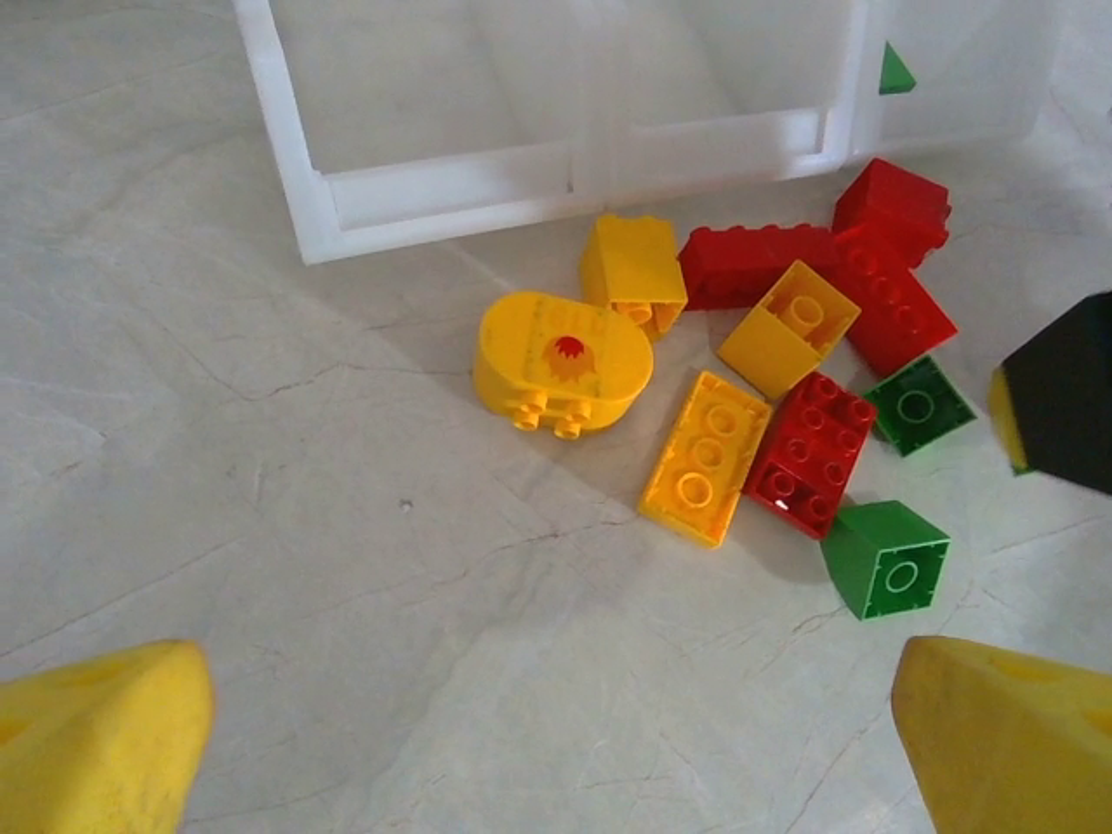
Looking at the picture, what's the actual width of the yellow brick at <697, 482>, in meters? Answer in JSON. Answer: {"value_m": 0.031}
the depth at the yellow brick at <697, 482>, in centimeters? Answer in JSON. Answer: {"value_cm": 25.5}
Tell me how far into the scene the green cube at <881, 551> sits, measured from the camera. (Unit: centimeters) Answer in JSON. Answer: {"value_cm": 23.5}
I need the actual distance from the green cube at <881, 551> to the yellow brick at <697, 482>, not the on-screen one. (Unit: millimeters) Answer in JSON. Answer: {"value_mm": 67}
